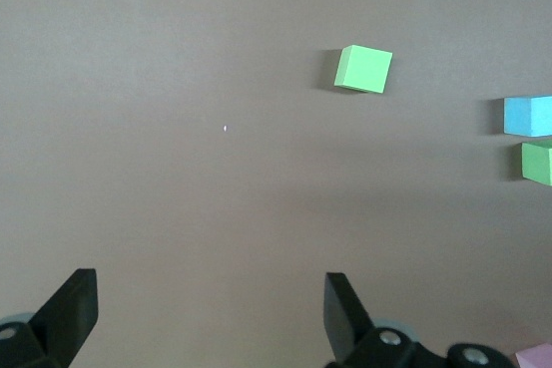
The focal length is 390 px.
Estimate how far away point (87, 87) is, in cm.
63.8
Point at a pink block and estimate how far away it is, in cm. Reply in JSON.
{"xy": [535, 360], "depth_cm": 66.3}
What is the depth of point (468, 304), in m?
0.678
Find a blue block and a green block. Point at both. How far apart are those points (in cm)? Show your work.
Blue block: at (528, 114), depth: about 58.0 cm
Green block: at (364, 66), depth: about 57.2 cm
Offset across the image: about 26.1 cm
Depth offset = 58.0 - 57.2 = 0.8 cm
Straight-line distance = sqrt(offset across the image^2 + depth offset^2) = sqrt(26.1^2 + 0.8^2) = 26.1 cm
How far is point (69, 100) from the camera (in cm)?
64.2
